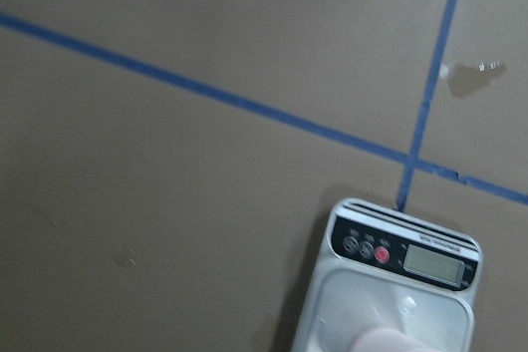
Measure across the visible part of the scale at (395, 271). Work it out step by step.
True size ≈ 15.4 cm
Opposite edges: (311, 281), (473, 324)
Size in pixels = sqrt((473 - 311)^2 + (324 - 281)^2) = 168 px
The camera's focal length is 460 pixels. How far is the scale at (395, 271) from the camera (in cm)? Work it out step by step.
Depth = focal length * true size / size in pixels = 460 * 15.4 / 168 = 42.2 cm
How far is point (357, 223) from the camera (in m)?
0.405
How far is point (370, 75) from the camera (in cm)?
45.5
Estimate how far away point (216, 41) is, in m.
0.432
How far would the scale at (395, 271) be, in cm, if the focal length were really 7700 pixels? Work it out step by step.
Depth = focal length * true size / size in pixels = 7700 * 15.4 / 168 = 705.8 cm
